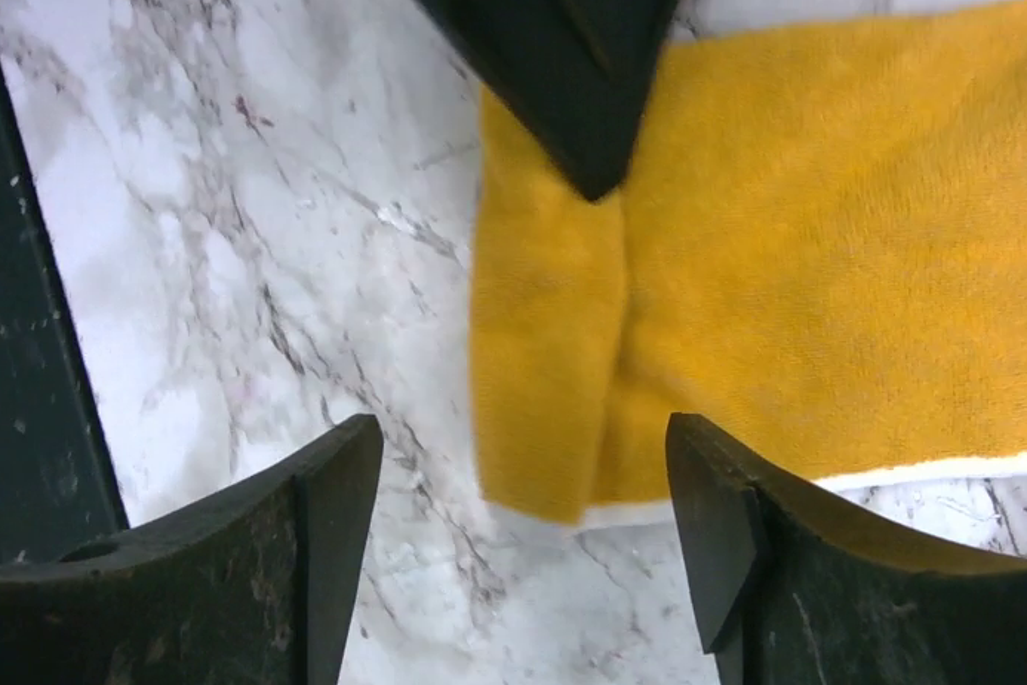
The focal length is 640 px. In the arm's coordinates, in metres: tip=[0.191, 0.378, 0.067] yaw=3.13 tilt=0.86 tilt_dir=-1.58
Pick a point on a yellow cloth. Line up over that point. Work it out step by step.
Yellow cloth: pixel (866, 276)
Where the gripper would land: (529, 411)
Error right in the picture ~ 0.100 m
Error up in the picture ~ 0.038 m
Picture right, in the arm's axes = (cos(yaw), sin(yaw)) = (cos(3.13), sin(3.13)) = (-1.000, 0.012)
Picture up, in the arm's axes = (-sin(yaw), cos(yaw)) = (-0.012, -1.000)
Move = error right * picture right + error up * picture up = 0.100 * (-1.000, 0.012) + 0.038 * (-0.012, -1.000) = (-0.100, -0.037) m
Target = tip + move = (0.191, 0.378) + (-0.100, -0.037) = (0.091, 0.341) m
Length of the move = sqrt((-0.100)**2 + (-0.037)**2) = 0.107 m
Lined up before moving (within 0.02 m)? 0.107 >= 0.02, so no
